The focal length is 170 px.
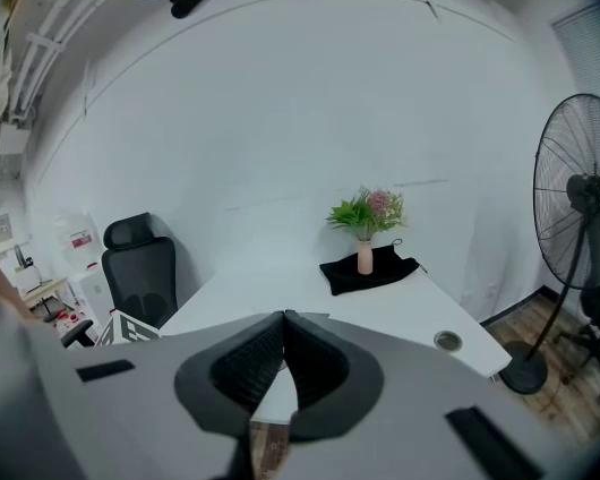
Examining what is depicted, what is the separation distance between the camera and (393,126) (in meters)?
0.563

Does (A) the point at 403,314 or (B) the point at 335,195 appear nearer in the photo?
(A) the point at 403,314

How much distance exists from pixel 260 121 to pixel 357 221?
53.3 cm

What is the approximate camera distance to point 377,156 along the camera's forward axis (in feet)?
1.989

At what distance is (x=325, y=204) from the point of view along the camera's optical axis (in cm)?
67.5

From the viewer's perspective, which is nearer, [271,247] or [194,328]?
[194,328]

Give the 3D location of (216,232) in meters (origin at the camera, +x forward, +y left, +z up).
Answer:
(0.733, 0.381, 0.031)

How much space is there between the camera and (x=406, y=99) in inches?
20.46

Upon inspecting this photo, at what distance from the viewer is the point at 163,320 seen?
1.706ft

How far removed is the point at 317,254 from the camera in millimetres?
741

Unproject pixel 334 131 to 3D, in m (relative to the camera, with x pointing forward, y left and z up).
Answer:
(0.585, -0.139, 0.414)

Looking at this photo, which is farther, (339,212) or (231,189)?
(231,189)

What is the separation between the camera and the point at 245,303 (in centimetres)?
54.4

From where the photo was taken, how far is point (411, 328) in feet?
1.144

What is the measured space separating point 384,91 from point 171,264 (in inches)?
48.69

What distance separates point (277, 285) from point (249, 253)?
220 millimetres

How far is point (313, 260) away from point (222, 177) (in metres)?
0.535
